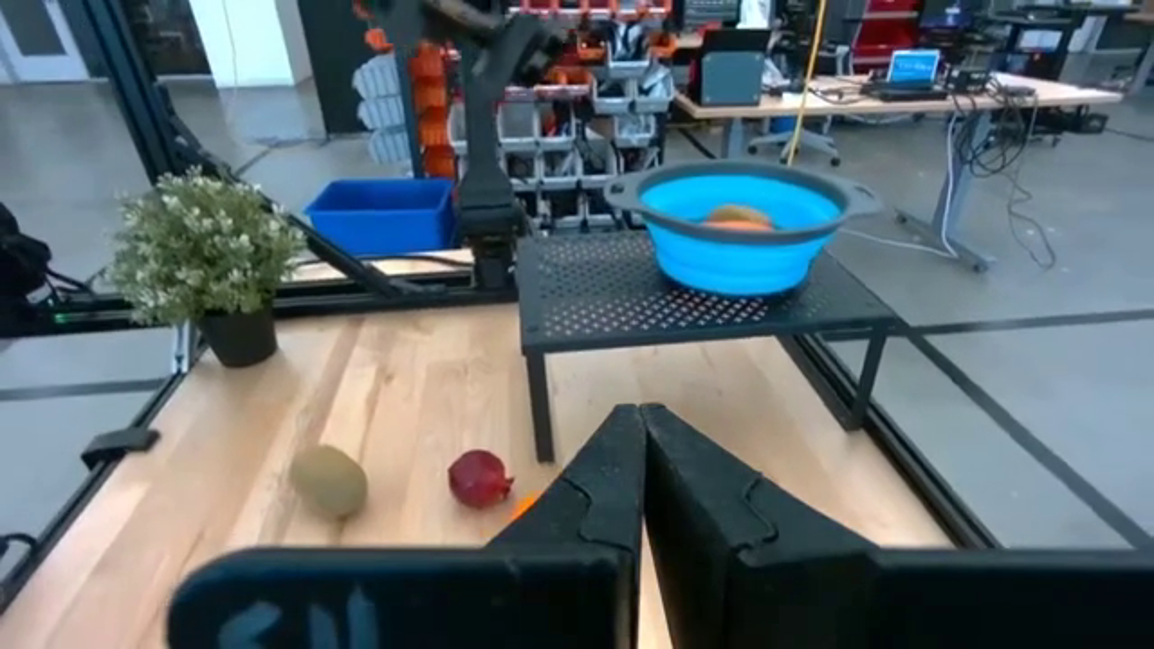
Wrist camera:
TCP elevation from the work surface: 31.6 centimeters
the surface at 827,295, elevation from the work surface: 13.9 centimeters
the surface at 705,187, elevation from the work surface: 19.8 centimeters
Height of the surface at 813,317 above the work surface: 13.8 centimeters
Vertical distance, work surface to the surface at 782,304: 13.8 centimeters
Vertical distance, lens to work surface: 38.8 centimeters
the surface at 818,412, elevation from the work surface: 0.0 centimeters
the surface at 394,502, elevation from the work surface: 0.0 centimeters
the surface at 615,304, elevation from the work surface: 13.6 centimeters
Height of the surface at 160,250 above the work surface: 16.9 centimeters
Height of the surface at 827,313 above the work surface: 13.9 centimeters
